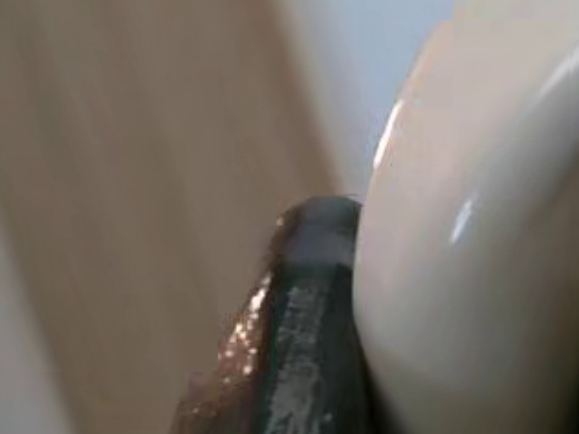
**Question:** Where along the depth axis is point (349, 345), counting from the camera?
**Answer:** 6.2 centimetres

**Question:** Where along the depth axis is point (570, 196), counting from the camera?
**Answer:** 5.5 centimetres

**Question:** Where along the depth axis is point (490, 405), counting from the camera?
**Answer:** 6.0 centimetres

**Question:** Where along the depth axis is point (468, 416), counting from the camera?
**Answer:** 6.0 centimetres

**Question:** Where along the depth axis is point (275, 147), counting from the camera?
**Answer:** 89.1 centimetres

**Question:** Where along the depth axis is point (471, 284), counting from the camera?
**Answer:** 5.6 centimetres

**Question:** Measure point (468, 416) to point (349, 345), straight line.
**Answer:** 1.1 centimetres

